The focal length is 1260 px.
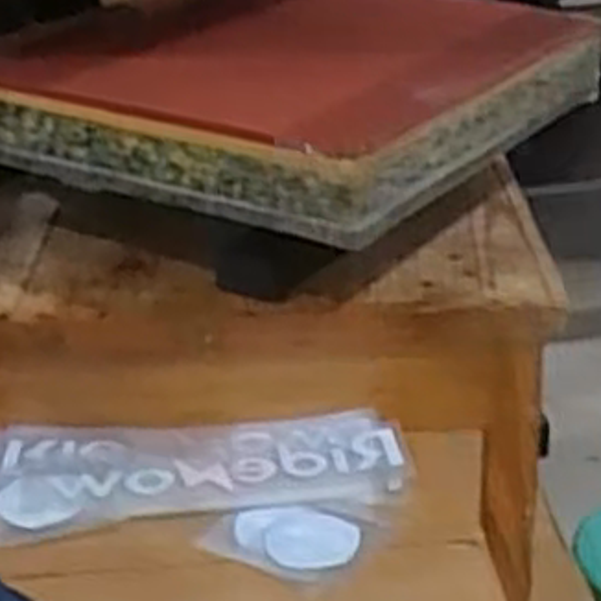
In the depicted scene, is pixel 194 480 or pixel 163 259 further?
pixel 163 259

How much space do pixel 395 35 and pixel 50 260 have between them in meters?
0.31

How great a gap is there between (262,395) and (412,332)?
0.387ft

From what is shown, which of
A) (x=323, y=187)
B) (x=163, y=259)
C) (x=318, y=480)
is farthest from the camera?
(x=163, y=259)

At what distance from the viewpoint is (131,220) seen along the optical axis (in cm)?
98.0

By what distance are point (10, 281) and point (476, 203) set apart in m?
0.37

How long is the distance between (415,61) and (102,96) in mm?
221

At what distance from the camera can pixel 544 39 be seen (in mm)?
958

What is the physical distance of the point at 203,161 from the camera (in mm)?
805

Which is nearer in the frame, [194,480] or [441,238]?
[194,480]

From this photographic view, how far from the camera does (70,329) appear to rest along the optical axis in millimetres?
869

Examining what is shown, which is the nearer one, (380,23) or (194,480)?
(194,480)

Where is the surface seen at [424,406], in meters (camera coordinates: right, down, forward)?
(0.090, 0.076, 0.909)

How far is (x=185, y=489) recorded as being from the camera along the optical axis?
2.767 feet

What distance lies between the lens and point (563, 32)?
0.97 m

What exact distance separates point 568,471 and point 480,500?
909mm

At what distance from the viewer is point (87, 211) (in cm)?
101.8

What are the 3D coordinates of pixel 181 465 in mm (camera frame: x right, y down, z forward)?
(-81, 112, 862)

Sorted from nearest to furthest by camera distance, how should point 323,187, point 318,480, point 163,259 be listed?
1. point 323,187
2. point 318,480
3. point 163,259

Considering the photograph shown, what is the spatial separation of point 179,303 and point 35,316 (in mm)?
100

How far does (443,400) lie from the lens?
2.954 feet

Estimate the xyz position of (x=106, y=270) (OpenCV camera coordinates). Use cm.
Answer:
(-14.4, -2.3, 93.3)

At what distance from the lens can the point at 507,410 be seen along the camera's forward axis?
2.932ft
